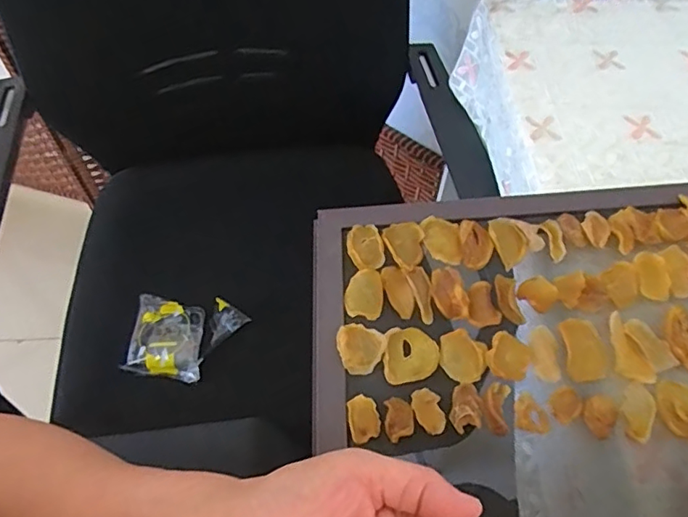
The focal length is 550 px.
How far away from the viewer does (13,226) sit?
1.313 meters

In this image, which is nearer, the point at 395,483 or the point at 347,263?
the point at 395,483

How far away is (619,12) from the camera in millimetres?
541

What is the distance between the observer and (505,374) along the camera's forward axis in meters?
0.332

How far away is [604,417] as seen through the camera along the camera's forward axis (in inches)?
12.26

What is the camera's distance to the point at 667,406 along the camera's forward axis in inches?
12.33

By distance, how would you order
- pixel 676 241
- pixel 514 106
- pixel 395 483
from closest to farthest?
pixel 395 483 < pixel 676 241 < pixel 514 106

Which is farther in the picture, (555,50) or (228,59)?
(228,59)

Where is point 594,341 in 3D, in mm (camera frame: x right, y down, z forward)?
(153, 51, 337)

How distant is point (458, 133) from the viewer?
682 millimetres

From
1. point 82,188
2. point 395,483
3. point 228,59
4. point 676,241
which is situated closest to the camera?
point 395,483

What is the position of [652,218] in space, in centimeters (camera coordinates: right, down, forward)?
(20.6, -2.6, 36.9)

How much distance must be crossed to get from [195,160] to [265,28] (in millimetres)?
222

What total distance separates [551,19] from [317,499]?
1.622ft

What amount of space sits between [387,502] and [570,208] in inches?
9.32

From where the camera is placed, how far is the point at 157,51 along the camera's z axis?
787 mm

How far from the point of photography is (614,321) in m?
0.339

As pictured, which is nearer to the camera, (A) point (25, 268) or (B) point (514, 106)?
(B) point (514, 106)

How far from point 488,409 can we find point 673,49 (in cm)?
40.3

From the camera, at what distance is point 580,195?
1.258ft

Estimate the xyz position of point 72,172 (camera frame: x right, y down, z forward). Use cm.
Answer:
(-59.3, -18.8, 120.5)

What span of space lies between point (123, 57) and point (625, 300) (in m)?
0.714

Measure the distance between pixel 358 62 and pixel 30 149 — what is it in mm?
746
